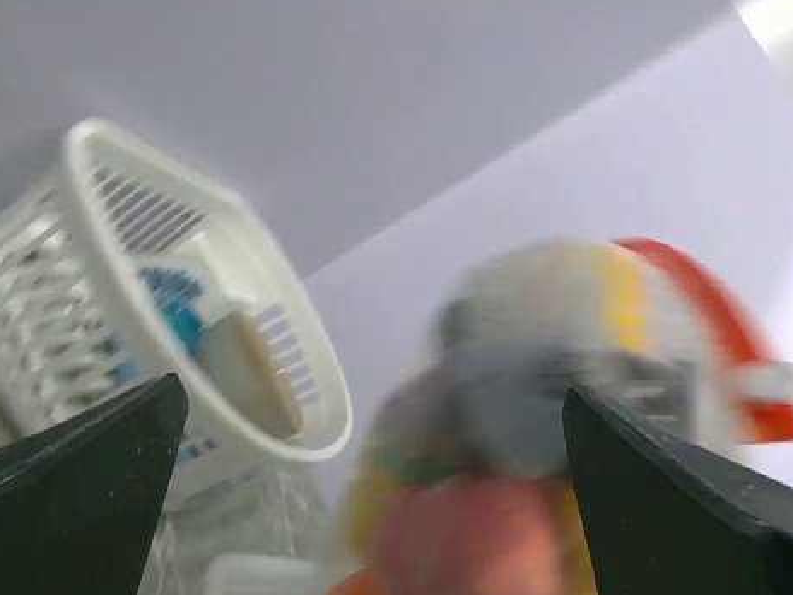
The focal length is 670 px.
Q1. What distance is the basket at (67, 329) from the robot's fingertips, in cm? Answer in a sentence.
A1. That's about 44.1 cm.

